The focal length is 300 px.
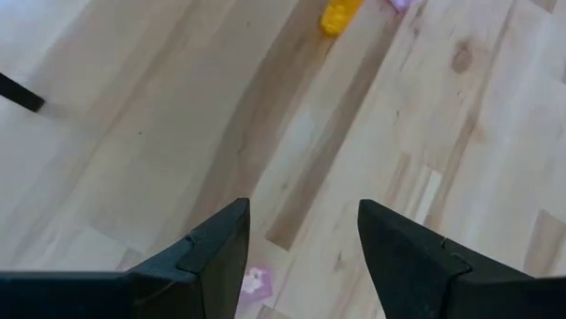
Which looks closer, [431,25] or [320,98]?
[320,98]

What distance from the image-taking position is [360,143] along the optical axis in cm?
24.9

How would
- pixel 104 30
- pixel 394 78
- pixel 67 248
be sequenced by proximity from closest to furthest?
pixel 67 248 → pixel 104 30 → pixel 394 78

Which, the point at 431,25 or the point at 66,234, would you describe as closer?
the point at 66,234

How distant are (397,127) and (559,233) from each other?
0.175m

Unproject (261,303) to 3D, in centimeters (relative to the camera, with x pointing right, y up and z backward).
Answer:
(-1.5, -10.3, -21.5)

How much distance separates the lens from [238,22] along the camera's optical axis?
249 mm

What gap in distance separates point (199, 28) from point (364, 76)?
14.3 cm

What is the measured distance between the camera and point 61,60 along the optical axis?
22.0 centimetres

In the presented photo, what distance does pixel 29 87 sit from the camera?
214mm

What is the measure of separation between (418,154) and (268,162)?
12.8 centimetres

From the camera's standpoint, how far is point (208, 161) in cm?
22.7

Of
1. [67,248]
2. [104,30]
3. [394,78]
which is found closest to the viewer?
[67,248]

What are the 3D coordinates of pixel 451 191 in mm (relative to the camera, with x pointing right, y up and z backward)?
(143, -27, -256)

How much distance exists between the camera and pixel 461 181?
0.851 ft

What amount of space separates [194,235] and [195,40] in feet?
0.677

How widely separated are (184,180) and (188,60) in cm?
9.4

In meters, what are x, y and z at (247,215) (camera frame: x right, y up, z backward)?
(-0.011, -0.018, -0.096)

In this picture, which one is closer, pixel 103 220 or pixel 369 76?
pixel 103 220

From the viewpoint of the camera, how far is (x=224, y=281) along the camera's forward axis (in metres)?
0.071

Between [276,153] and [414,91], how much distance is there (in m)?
0.136

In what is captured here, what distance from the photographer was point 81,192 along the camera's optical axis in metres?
0.209

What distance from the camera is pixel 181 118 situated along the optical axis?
0.229m
